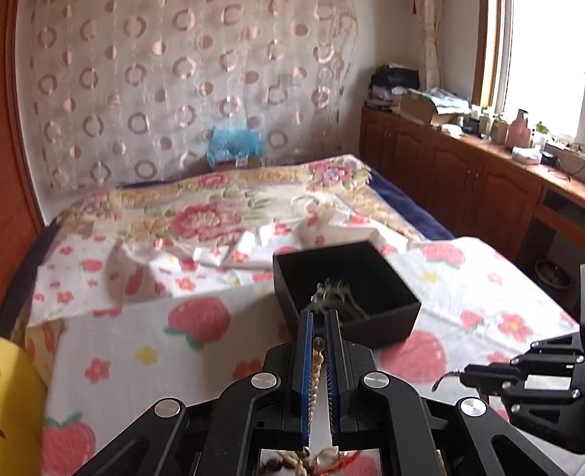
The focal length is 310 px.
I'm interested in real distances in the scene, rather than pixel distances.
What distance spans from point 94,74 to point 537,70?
2.739 meters

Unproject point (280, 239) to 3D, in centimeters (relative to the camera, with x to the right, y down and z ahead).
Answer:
(-3.8, 0.3, 100.4)

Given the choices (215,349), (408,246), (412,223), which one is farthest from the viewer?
(412,223)

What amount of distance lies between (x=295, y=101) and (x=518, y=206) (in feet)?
5.101

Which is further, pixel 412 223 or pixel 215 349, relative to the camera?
pixel 412 223

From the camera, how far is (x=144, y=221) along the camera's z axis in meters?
1.110

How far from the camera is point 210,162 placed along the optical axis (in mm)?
1963

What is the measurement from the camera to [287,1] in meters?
1.623

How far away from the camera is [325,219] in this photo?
38.98 inches

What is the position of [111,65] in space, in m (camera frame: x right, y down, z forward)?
(-1.152, -1.065, 1.476)

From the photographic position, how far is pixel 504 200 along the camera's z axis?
1.218 meters

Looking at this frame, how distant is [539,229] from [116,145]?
249.1 centimetres

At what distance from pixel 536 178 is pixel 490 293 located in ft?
3.475

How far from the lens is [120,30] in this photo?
1383 mm

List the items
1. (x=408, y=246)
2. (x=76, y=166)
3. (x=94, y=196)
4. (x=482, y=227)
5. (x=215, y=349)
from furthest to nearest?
1. (x=76, y=166)
2. (x=482, y=227)
3. (x=94, y=196)
4. (x=408, y=246)
5. (x=215, y=349)

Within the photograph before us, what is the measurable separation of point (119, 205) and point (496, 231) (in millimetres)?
1750

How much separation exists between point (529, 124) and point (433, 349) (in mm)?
1576

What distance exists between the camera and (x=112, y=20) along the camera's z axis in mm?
1325

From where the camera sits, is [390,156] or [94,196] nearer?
[94,196]

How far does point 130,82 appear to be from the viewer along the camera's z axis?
1584mm

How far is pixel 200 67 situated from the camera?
1.710m

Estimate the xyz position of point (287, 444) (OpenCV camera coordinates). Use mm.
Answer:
(-2, 49, 63)
